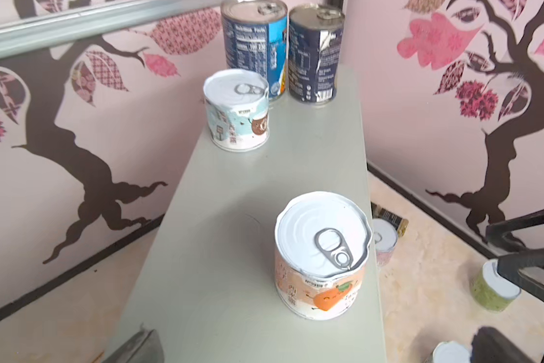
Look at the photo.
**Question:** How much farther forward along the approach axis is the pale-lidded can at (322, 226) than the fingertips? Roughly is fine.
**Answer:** I'd say 6 in.

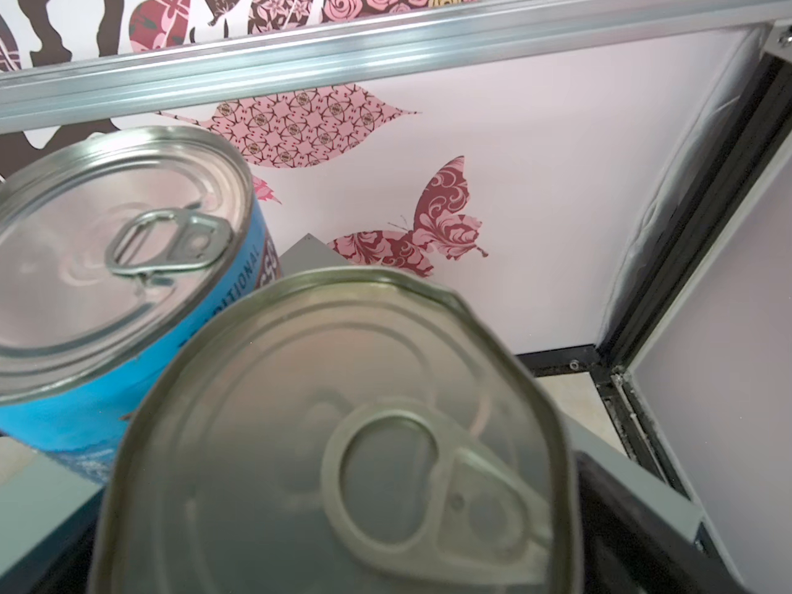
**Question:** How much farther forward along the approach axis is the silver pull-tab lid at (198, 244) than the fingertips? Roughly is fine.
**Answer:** I'd say 1 in.

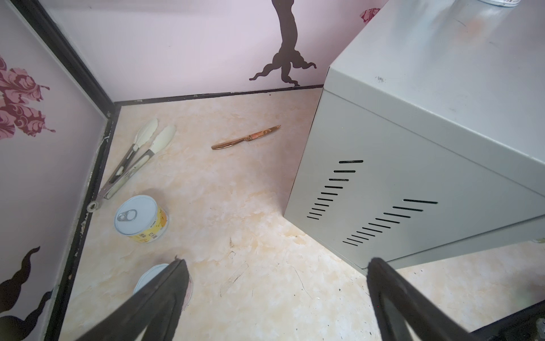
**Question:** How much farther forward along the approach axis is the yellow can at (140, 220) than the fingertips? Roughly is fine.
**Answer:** I'd say 9 in.

